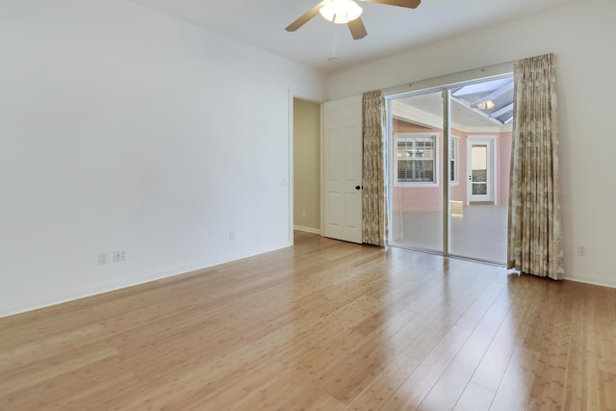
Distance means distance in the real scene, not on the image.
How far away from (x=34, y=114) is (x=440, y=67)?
186 inches

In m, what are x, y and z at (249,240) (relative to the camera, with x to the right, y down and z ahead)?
(-0.87, 0.52, 4.54)

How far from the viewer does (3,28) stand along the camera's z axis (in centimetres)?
256

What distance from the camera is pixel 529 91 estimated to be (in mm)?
3486

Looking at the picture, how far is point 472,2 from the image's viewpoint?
10.6 ft

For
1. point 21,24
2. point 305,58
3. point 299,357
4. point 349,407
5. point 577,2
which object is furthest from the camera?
point 305,58

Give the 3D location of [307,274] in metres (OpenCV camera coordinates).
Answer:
(-0.01, 0.84, 3.67)

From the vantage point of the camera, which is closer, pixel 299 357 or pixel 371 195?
pixel 299 357

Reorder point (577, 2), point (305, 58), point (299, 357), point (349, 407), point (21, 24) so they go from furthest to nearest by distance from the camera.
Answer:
1. point (305, 58)
2. point (577, 2)
3. point (21, 24)
4. point (299, 357)
5. point (349, 407)

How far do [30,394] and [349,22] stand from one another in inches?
136

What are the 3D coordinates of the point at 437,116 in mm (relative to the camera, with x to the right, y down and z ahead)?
(1920, -1314, 4496)

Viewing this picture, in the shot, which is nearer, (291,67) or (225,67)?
(225,67)

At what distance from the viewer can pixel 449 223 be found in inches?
175

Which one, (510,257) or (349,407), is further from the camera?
(510,257)

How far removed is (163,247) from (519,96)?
4.56m

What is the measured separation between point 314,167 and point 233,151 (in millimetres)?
2201

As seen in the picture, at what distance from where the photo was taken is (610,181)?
3.19m

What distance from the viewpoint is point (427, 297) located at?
2.94m

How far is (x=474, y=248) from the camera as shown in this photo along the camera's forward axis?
4.32 metres

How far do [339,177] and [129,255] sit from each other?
3509 millimetres

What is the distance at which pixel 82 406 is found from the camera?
1582mm

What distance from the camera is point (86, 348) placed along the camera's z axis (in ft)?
6.99

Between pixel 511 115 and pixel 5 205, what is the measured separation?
5411mm
